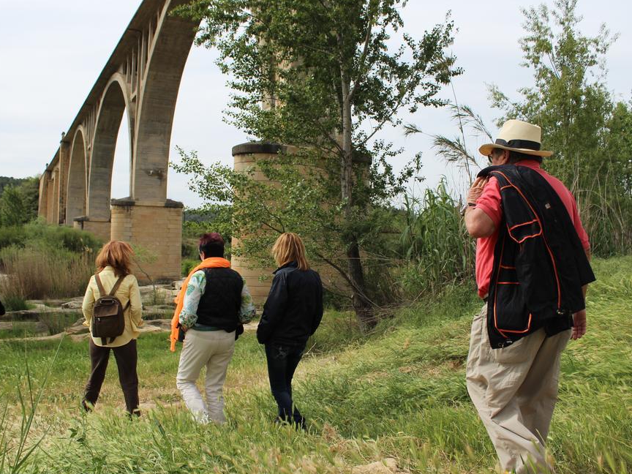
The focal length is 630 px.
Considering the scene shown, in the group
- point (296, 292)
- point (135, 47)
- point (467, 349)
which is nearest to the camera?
point (296, 292)

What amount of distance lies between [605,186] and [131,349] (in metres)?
7.70

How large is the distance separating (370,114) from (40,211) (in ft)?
250

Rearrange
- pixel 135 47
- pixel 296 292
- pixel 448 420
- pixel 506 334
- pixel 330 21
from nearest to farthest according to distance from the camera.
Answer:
pixel 506 334, pixel 448 420, pixel 296 292, pixel 330 21, pixel 135 47

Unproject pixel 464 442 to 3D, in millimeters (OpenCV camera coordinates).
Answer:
(723, 1000, 3051)

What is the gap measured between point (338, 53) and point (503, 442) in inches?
315

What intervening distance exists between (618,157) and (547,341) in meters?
12.0

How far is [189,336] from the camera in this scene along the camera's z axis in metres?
4.55

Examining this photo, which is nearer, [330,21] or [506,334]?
[506,334]

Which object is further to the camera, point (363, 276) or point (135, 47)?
point (135, 47)

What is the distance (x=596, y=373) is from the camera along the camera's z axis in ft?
12.8

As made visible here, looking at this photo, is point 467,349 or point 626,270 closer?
point 467,349

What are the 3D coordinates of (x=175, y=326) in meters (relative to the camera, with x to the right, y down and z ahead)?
(-1.03, 0.66, 4.60)

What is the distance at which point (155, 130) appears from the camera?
26.4 meters

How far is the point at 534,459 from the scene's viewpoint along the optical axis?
7.84 ft

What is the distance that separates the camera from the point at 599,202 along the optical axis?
10010mm

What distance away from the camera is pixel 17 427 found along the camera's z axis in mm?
4355

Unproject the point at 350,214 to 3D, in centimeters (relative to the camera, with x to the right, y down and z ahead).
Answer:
(52, -34, 947)

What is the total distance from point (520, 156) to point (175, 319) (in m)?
2.78

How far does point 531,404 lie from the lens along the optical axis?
8.76 feet

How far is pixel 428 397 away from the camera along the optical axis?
420 cm

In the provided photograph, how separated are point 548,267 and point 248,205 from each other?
22.5ft

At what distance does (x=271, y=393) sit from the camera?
188 inches
